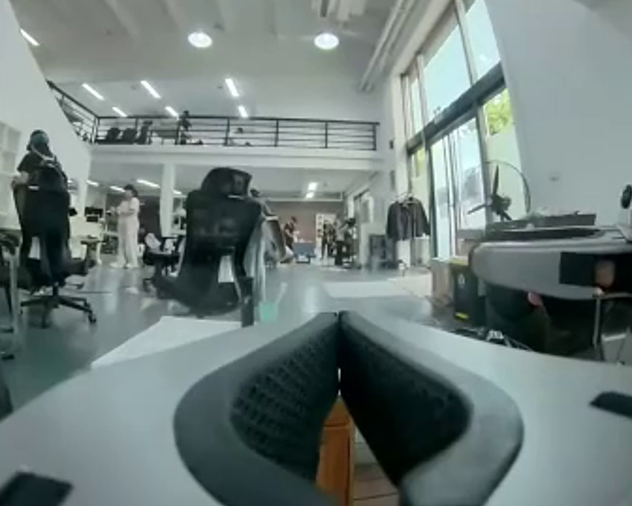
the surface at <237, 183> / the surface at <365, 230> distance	568 cm
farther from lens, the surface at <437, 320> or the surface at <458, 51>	the surface at <458, 51>
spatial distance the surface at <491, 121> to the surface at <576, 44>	182 cm
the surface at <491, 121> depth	316 cm
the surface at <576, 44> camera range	136 cm
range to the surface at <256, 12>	500 cm
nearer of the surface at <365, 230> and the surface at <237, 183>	the surface at <237, 183>
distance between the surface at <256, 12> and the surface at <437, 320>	709 cm
